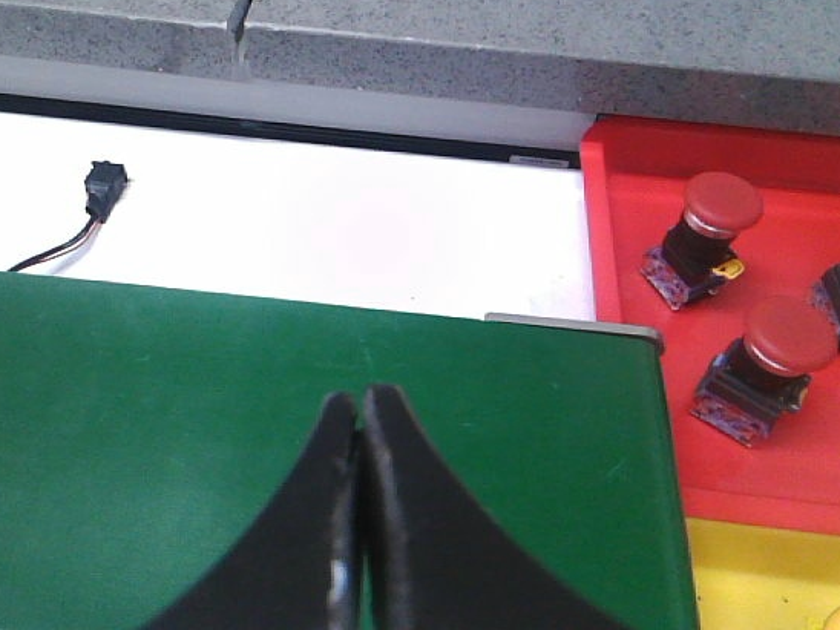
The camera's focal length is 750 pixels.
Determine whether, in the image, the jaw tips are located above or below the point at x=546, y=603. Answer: above
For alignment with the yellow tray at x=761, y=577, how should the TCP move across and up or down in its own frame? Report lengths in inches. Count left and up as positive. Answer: -7, -7
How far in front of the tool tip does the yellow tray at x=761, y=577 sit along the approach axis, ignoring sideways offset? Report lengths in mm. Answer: 166
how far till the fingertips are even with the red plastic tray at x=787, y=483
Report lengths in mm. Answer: 203
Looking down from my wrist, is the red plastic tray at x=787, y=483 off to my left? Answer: no
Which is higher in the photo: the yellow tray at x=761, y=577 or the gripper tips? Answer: the gripper tips
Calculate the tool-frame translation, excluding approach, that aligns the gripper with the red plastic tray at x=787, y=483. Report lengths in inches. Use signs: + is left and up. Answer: -8, -6
